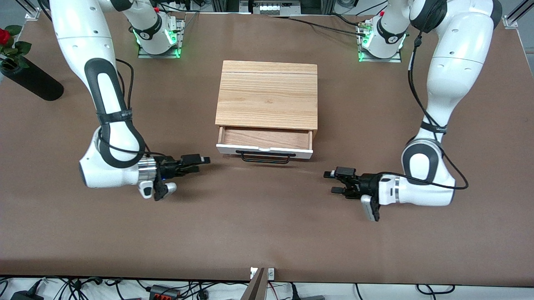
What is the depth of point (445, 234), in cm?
100.9
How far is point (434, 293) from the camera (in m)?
0.95
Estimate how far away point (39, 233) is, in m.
1.01
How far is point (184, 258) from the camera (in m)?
0.98
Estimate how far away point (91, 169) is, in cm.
68.3
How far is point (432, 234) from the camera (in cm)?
100.8
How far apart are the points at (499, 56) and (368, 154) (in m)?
0.82
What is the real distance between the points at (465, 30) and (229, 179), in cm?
85.1
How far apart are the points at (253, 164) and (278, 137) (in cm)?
17.7
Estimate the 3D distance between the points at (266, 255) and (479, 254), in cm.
77.4
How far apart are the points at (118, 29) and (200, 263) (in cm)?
115.3
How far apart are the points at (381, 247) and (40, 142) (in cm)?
141.8
